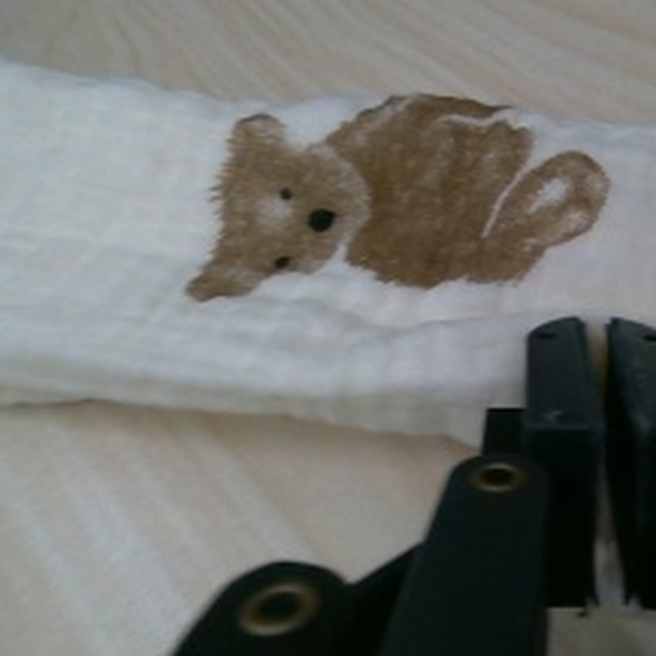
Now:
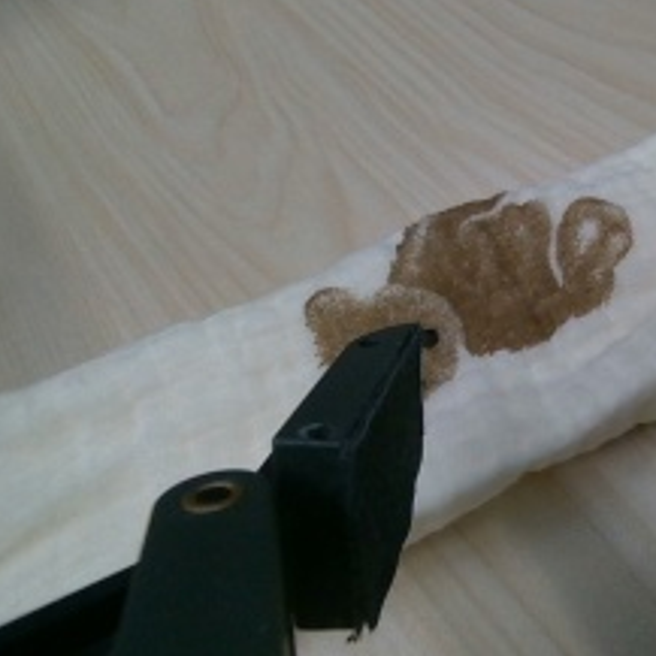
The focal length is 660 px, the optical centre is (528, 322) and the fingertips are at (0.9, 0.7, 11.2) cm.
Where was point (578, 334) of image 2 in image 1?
[456, 298]
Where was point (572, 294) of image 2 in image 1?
[486, 252]
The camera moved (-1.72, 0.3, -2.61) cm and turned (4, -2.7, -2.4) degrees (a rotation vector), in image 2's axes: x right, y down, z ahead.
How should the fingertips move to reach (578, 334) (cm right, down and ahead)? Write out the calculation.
Same point in image 1: (456, 298)
Lens distortion: small
Corrected for the turn = (456, 298) rotated by (-4, 2.7, 2.4) degrees = (487, 342)
Parallax in x = 487 − 578 = -91 px
Pixels from centre = 487 − 528 = -41 px
Depth = (focal length × move right − pixels from centre × move ahead) ÷ parallax = (660 × (-1.72) − (-41) × (-2.61)) ÷ (-91) = (-1135.2 − 107.01) ÷ (-91) = -1242.21 ÷ (-91) = 13.7 cm
Right of the camera = (x − centre x) × depth ÷ focal length = (578 − 528) × 13.7 ÷ 660 = 1.0 cm
Down from the camera = (y − centre y) × depth ÷ focal length = (334 − 322) × 13.7 ÷ 660 = 0.2 cm
Offset = (right, down, depth) − fingertips = (1.0, 0.2, 13.7) − (0.9, 0.7, 11.2) = (0.1, -0.5, 2.5) cm
Is that point where the fingertips would close? no
